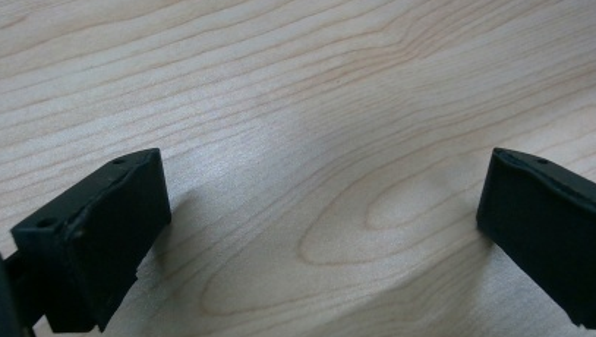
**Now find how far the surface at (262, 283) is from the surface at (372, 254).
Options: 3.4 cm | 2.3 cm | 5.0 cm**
3.4 cm

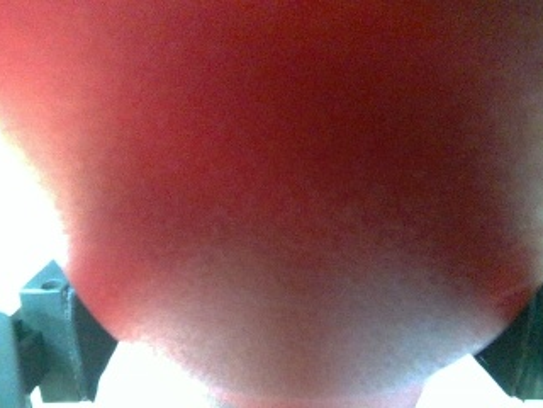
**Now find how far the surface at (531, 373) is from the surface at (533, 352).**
0.5 cm.

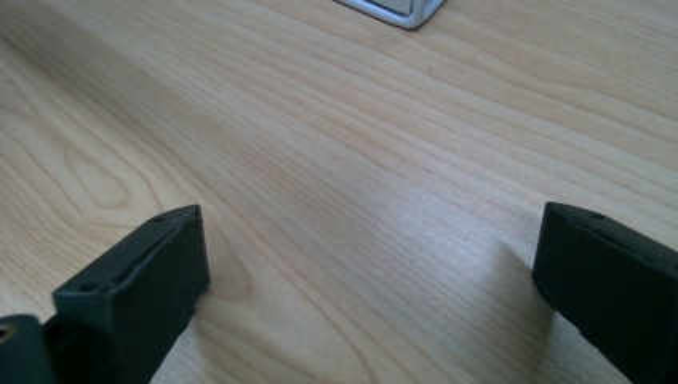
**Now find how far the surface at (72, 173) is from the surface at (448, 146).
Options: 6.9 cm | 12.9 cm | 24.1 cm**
12.9 cm

